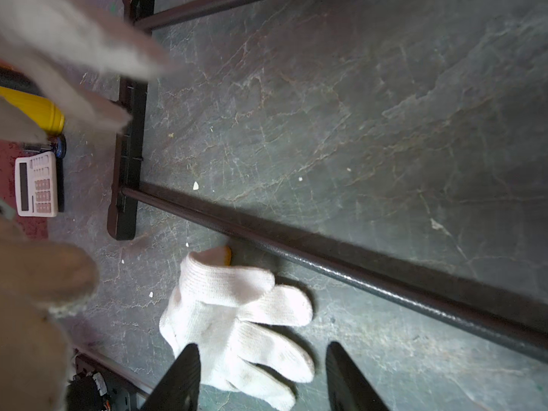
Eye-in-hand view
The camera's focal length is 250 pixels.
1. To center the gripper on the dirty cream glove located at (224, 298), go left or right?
left
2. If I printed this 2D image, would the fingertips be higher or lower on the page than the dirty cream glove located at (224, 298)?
lower
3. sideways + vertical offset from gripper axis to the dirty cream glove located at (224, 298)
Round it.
0.03 m to the left and 0.05 m down
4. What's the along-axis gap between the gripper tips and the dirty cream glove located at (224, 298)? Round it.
0.08 m
